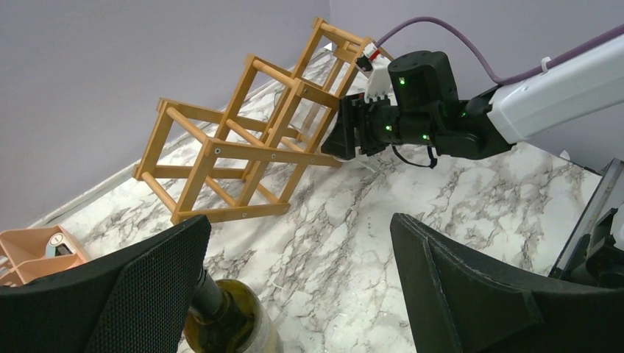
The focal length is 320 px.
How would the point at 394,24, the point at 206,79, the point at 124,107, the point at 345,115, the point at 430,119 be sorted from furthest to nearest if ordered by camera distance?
the point at 394,24 → the point at 206,79 → the point at 124,107 → the point at 345,115 → the point at 430,119

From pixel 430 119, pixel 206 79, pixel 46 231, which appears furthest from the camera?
pixel 206 79

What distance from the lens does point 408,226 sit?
126 mm

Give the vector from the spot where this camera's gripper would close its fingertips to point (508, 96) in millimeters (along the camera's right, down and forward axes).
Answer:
(212, -107, 185)

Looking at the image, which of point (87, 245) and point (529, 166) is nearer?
point (87, 245)

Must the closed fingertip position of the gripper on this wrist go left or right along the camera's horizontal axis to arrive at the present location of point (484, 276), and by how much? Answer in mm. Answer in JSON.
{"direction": "right", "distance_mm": 48}

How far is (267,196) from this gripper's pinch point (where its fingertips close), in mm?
459

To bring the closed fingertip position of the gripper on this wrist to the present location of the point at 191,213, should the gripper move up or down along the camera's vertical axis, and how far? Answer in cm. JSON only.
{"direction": "down", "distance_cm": 2.4}

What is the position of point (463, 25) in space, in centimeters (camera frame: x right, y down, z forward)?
(31.5, -32.7, 66.7)

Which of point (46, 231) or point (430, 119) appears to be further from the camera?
point (46, 231)

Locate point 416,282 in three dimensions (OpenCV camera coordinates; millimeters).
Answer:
(37, 38, 116)

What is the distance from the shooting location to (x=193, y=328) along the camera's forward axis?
27.7cm

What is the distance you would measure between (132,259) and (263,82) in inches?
32.12

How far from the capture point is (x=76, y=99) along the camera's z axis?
55.1 cm

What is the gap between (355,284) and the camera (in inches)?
19.86

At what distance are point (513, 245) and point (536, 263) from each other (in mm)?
41

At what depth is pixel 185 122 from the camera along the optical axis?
41.1cm

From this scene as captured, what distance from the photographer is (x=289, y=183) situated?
0.57 meters

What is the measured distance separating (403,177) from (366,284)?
23.2 cm

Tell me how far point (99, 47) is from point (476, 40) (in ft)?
2.37

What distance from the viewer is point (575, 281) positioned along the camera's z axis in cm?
46.4

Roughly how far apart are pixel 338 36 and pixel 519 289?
0.56 meters

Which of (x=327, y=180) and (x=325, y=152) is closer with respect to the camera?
(x=325, y=152)

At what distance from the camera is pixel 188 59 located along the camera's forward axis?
26.15 inches

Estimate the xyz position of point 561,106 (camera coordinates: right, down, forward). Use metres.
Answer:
(0.240, -0.072, 0.306)

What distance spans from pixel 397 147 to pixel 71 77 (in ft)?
2.01

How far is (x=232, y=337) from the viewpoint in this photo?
11.08 inches
